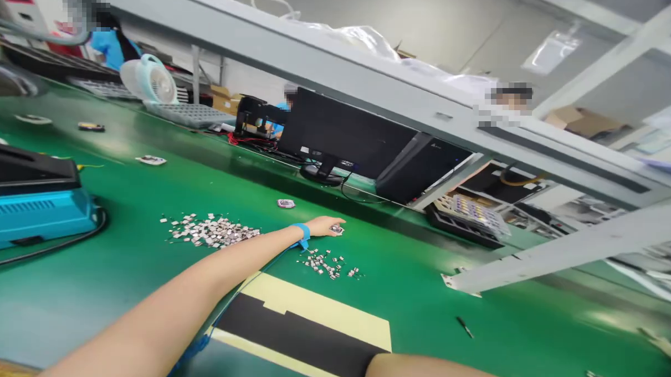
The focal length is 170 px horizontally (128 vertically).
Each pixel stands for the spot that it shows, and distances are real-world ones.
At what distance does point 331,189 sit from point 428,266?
1.367 ft

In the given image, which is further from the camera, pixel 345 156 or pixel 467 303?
pixel 345 156

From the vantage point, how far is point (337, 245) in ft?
1.348

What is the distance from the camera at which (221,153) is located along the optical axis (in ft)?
2.462

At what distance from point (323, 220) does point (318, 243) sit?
74 millimetres

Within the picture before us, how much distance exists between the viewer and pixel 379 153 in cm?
70.7

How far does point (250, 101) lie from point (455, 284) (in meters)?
1.017

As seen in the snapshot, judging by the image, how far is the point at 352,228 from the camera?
49.3 cm

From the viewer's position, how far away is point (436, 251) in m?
0.562

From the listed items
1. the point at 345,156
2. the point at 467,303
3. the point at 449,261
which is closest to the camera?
the point at 467,303

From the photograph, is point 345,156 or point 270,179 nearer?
point 345,156

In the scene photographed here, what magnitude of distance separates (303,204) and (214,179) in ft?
0.897

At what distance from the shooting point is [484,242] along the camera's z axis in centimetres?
76.4

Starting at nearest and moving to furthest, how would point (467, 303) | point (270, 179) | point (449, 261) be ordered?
point (467, 303), point (449, 261), point (270, 179)

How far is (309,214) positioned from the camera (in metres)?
0.506

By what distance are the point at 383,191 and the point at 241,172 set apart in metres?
0.684

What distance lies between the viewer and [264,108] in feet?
2.213

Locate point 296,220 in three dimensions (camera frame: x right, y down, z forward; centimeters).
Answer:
(-11.1, 11.9, 46.0)

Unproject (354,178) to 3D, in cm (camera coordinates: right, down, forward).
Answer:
(8.8, -6.4, 86.5)

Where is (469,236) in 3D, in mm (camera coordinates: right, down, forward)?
(543, 266, 757)

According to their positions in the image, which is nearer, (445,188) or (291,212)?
(291,212)

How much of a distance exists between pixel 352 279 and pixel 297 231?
17.4cm

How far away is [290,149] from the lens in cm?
70.6
